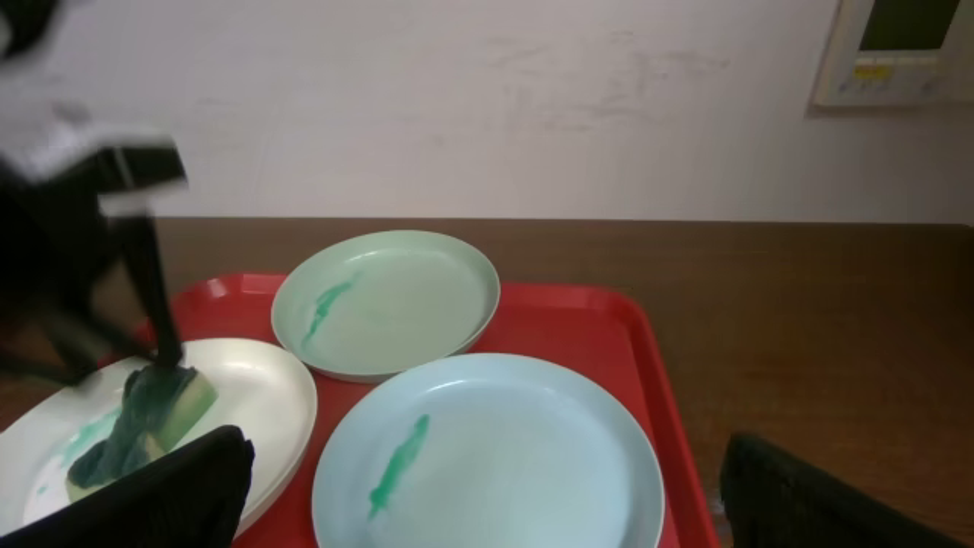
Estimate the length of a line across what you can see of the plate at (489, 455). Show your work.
Real size ≈ 18.8 cm
Opposite edges: (324, 450), (653, 450)
Size in the image = 653 - 324 = 329 px
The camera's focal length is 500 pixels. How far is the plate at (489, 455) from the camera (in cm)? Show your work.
Depth = focal length · real size / size in the image = 500 · 18.8 / 329 = 28.6 cm
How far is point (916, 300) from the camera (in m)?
0.448
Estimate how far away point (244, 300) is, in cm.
45.6
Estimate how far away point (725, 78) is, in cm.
52.6
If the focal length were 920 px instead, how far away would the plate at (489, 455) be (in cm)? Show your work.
Depth = focal length · real size / size in the image = 920 · 18.8 / 329 = 52.6 cm
